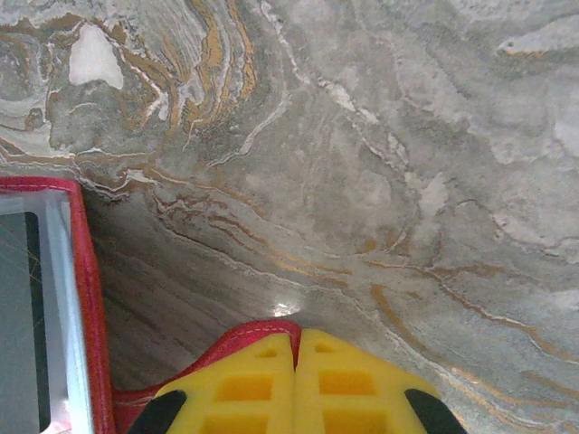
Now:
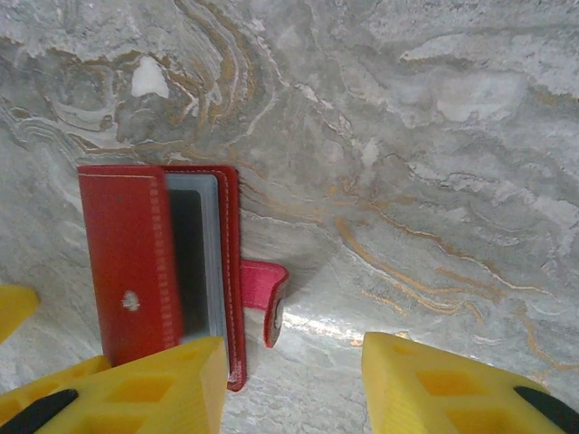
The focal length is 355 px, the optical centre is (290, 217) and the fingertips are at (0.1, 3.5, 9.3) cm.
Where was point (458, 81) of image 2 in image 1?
out of view
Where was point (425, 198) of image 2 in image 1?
[517, 270]
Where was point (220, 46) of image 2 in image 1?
[201, 14]
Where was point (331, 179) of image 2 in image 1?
[369, 229]
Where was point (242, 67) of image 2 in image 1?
[236, 49]
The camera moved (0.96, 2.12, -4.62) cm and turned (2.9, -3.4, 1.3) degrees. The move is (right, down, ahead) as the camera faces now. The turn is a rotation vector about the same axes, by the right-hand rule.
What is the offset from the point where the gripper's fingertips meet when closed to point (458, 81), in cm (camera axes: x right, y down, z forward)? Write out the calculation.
Match in image 1: out of view, so can't triangulate
Depth by eye ≈ 11.2 cm
Right of the camera = (x - centre x) × depth / focal length = (458 - 290) × 11.2 / 355 = 5.3 cm
Down from the camera = (y - centre y) × depth / focal length = (81 - 217) × 11.2 / 355 = -4.3 cm
From the fingertips = (right, down, depth) - fingertips = (5.3, -4.3, 11.2) - (0.1, 3.5, 9.3) = (5.2, -7.8, 1.9) cm
If I closed now, would that point be between the fingertips? no
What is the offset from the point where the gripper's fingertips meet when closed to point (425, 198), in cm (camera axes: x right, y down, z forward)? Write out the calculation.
Match in image 1: (517, 270)
Lens distortion: small
Without the rotation = (517, 270) rotated by (-2.9, 3.4, -1.3) degrees = (552, 285)
Disparity in x = 552 - 425 = 127 px
Pixels from centre = 552 - 290 = 262 px
Depth = (focal length × move right - pixels from centre × move ahead) / disparity = (355 × 0.96 - 262 × (-4.62)) / 127 = (340.8 - (-1210.44)) / 127 = 1551.24 / 127 = 12.2 cm
Right of the camera = (x - centre x) × depth / focal length = (425 - 290) × 12.2 / 355 = 4.6 cm
Down from the camera = (y - centre y) × depth / focal length = (198 - 217) × 12.2 / 355 = -0.7 cm
From the fingertips = (right, down, depth) - fingertips = (4.6, -0.7, 12.2) - (0.1, 3.5, 9.3) = (4.5, -4.2, 2.9) cm
If I closed now, would that point be between the fingertips? no
